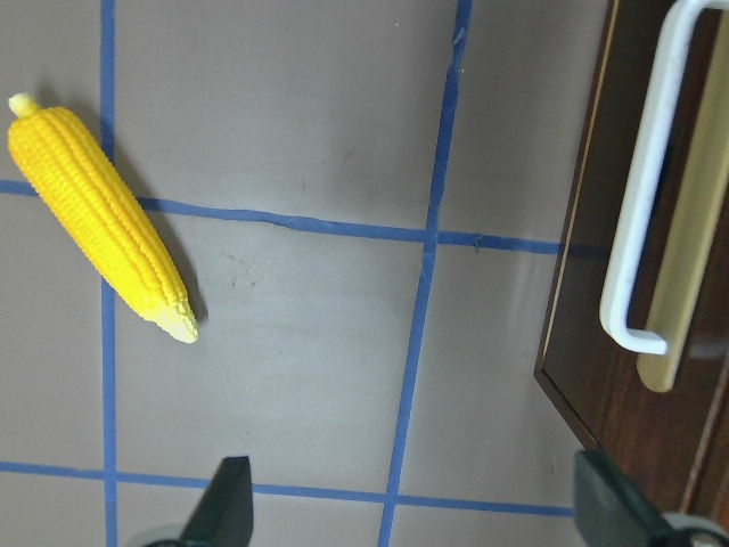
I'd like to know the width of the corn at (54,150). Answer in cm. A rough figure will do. Somewhere near 5 cm.
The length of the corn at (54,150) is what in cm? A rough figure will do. Best guess, 20 cm.
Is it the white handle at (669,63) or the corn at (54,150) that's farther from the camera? That would be the corn.
